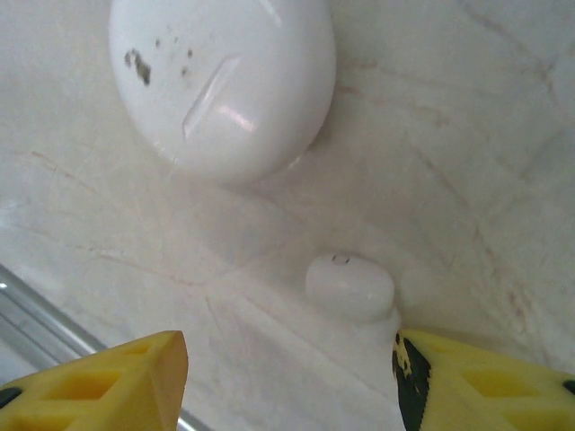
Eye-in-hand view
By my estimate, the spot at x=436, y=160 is 0.073m from the camera.
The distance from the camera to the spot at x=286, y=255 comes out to 0.101m.
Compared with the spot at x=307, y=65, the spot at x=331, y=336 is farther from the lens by 0.045m.
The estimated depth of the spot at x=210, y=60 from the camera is 0.062m.
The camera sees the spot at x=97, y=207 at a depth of 0.131m.
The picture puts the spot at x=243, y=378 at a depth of 0.137m.
